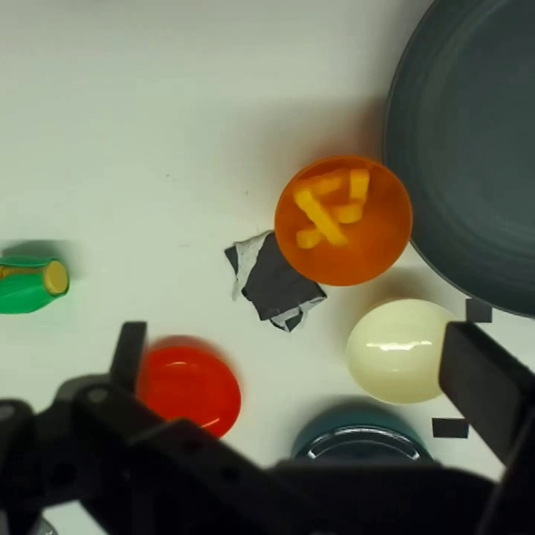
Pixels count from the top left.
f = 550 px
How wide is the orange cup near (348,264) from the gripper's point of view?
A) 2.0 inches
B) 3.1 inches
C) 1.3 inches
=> B
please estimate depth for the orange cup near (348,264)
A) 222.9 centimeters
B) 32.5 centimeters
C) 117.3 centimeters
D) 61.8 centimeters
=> B
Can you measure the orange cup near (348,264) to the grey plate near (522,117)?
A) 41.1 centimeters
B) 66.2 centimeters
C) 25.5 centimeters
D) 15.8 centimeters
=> D
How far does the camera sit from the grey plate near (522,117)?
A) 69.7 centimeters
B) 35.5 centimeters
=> B
